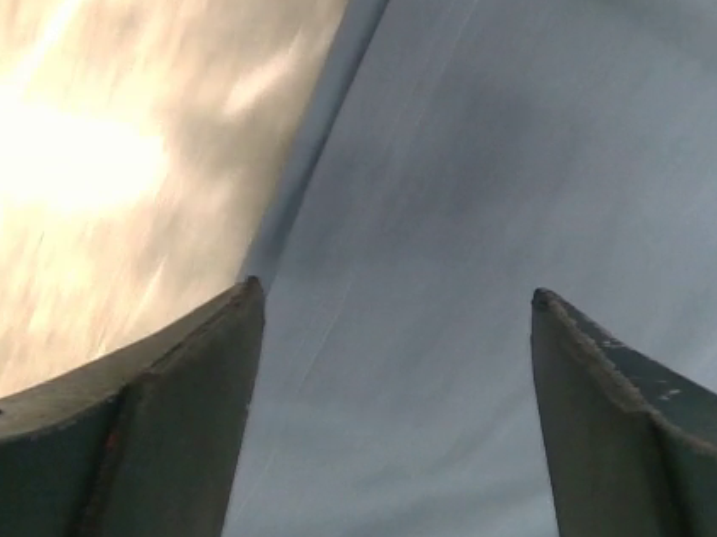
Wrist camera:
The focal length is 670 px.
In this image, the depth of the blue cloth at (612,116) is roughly 8 inches.
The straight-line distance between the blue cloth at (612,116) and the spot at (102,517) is 7 inches.
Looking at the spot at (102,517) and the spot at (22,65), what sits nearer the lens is the spot at (102,517).
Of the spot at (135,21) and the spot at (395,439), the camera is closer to the spot at (135,21).
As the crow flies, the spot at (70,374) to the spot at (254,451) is 6 inches.
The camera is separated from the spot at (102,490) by 3 inches.
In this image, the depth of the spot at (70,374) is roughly 4 inches.
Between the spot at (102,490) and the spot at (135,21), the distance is 5 inches.
